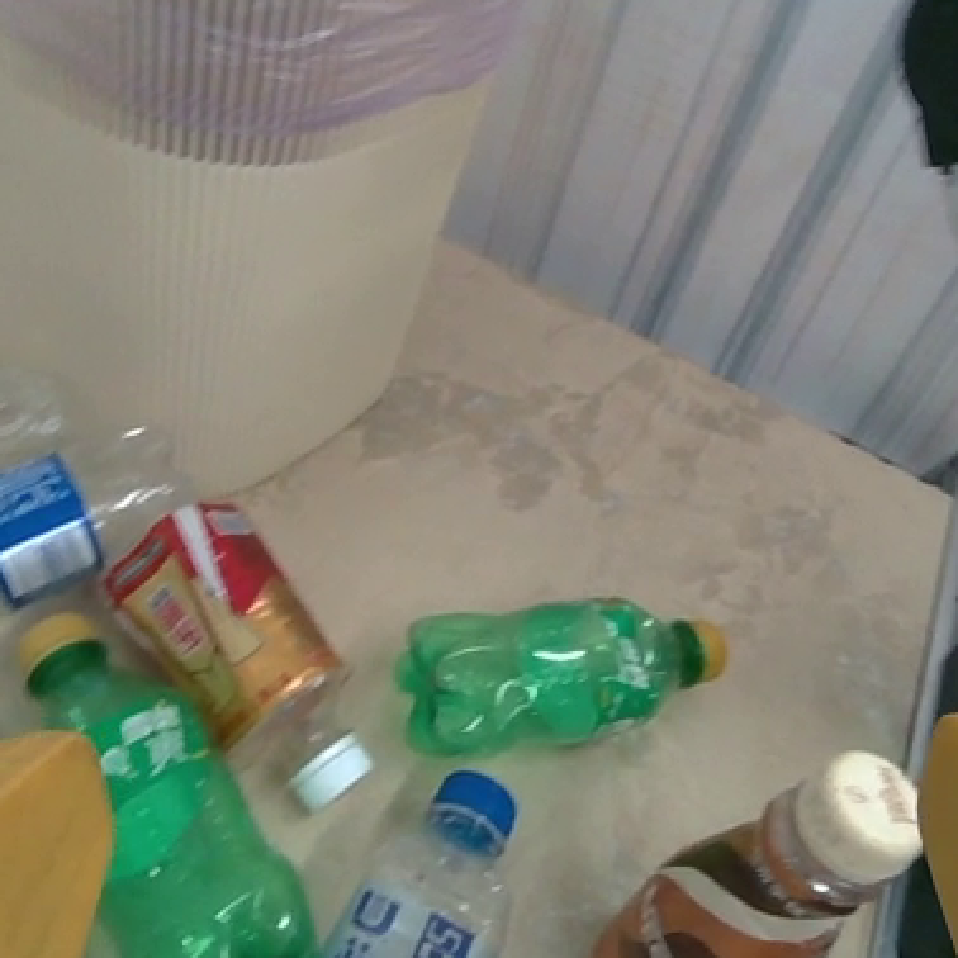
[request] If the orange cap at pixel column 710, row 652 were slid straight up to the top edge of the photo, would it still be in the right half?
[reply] Yes
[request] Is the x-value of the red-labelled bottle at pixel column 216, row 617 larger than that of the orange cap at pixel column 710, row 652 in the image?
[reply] No
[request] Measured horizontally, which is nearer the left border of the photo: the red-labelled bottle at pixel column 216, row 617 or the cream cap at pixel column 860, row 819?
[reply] The red-labelled bottle
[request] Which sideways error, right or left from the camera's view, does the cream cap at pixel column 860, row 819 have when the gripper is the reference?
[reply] Right
